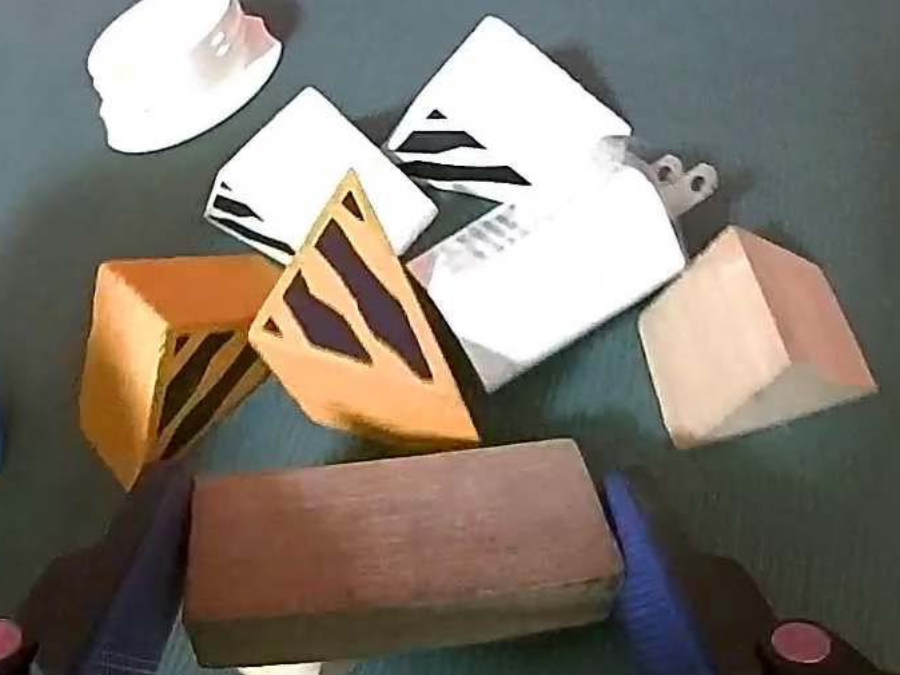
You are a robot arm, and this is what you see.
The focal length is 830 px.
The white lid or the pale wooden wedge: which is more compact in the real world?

pale wooden wedge

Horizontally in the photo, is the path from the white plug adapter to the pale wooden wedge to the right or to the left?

right

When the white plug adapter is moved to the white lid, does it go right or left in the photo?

left

